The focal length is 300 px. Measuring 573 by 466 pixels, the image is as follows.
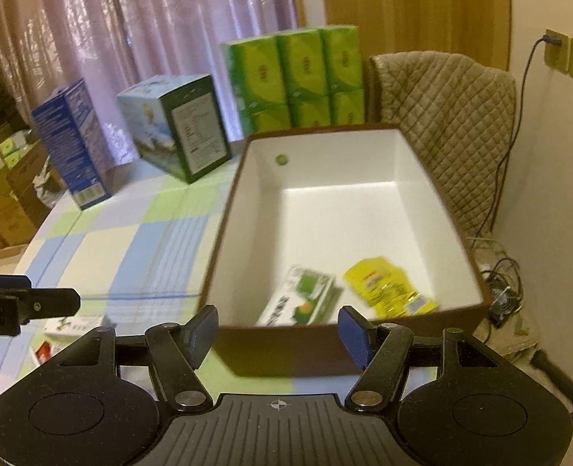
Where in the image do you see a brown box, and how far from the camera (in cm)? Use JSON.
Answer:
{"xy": [279, 358], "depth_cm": 25.8}

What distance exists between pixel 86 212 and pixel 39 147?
0.962m

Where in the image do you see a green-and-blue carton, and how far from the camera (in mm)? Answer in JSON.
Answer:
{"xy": [179, 130], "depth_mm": 534}

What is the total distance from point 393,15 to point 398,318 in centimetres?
64.7

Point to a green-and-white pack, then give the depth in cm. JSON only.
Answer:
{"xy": [299, 297], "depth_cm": 33.5}

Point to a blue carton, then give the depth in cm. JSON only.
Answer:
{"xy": [74, 142], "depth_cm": 51.1}

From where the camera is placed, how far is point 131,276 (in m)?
0.439

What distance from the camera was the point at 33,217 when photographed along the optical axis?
994 millimetres

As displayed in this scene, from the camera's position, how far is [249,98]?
0.490 metres

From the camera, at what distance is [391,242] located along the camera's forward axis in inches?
16.46

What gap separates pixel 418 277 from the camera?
367mm

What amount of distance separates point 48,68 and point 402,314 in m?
2.018

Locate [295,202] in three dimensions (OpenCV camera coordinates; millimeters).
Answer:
(16, -52, 513)

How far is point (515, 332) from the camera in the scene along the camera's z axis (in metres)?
0.560

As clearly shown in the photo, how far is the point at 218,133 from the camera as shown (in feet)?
1.993

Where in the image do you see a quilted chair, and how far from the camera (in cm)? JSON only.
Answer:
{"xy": [452, 122], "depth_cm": 62.6}

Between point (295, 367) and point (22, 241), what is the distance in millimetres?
1473

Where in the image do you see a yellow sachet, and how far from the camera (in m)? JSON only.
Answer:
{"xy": [389, 287], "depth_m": 0.342}

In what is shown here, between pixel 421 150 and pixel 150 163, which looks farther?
pixel 150 163

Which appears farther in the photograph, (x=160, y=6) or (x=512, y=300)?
(x=160, y=6)

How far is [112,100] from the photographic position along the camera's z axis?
1.356 meters

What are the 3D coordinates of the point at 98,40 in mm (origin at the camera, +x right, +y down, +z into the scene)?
(-972, -1022, 1105)

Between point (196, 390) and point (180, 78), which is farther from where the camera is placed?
point (180, 78)
